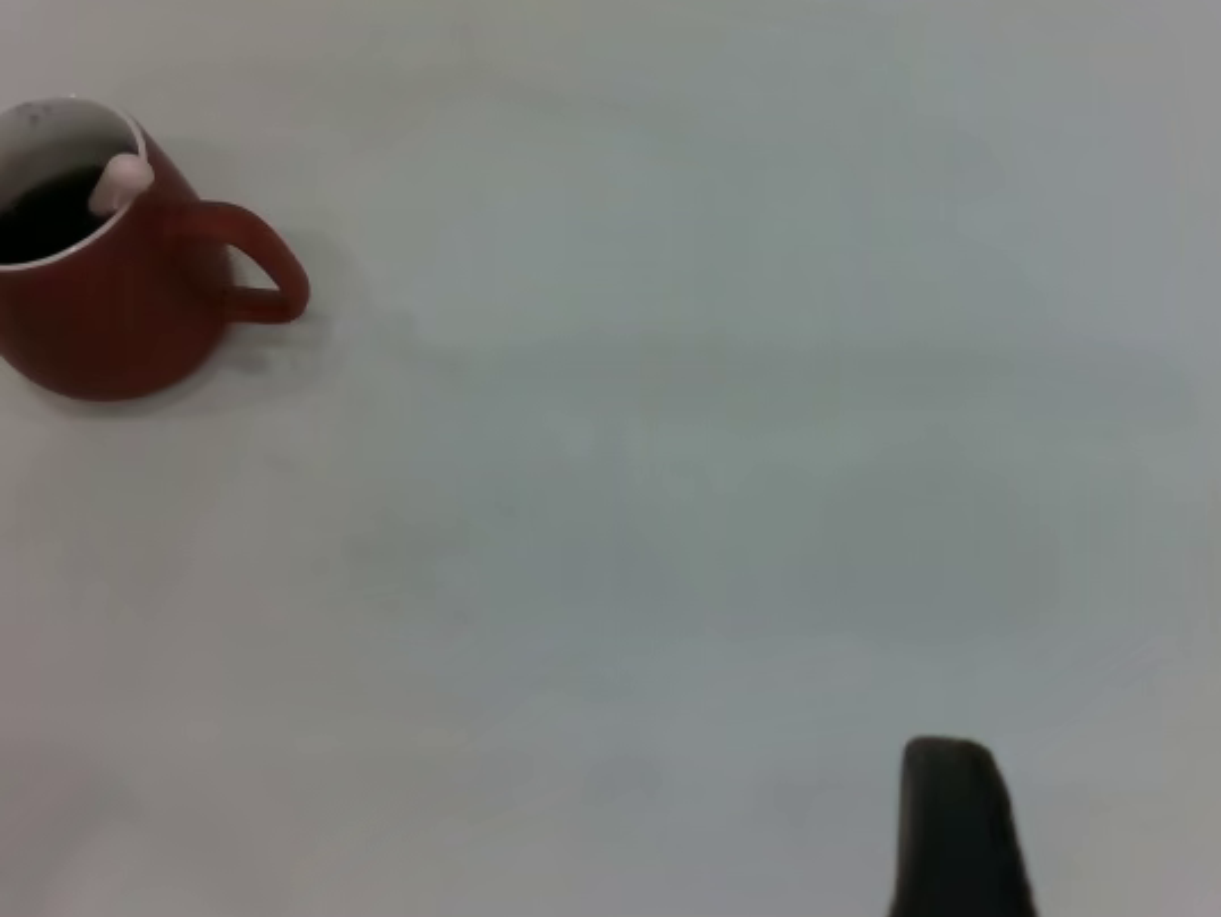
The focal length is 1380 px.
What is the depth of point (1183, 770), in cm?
47.5
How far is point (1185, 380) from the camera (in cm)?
55.0
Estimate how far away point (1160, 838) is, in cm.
46.4
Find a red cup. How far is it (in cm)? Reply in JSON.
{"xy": [103, 282], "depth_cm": 50.2}
